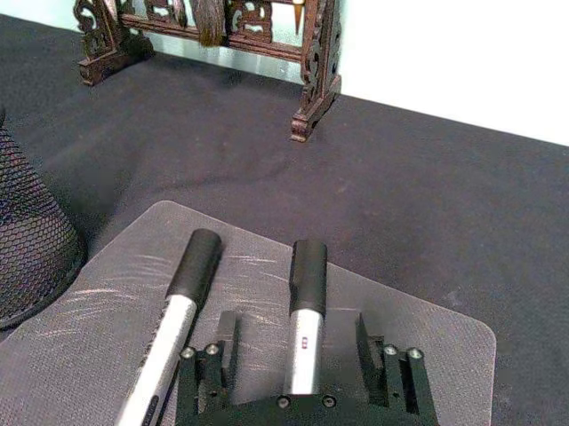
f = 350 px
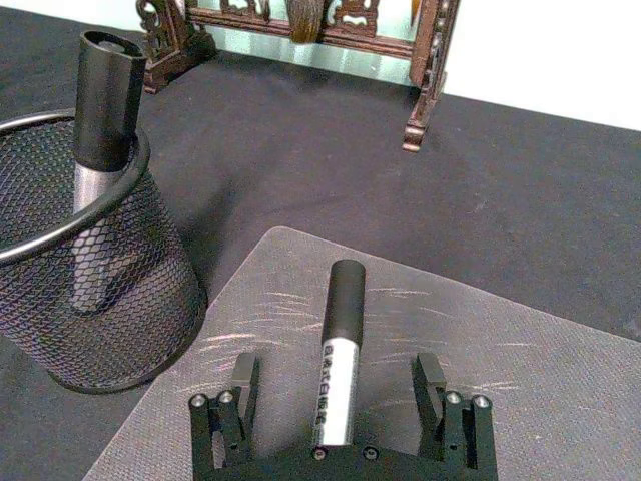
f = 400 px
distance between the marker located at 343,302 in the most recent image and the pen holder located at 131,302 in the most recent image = 0.092 m
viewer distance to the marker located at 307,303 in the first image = 0.176 m
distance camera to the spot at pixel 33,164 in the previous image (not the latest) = 0.285 m
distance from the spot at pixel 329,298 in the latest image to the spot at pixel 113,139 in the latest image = 0.116 m
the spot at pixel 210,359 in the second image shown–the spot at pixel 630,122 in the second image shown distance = 0.365 m
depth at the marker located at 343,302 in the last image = 0.190 m
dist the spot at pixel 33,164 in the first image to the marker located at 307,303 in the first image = 0.258 m
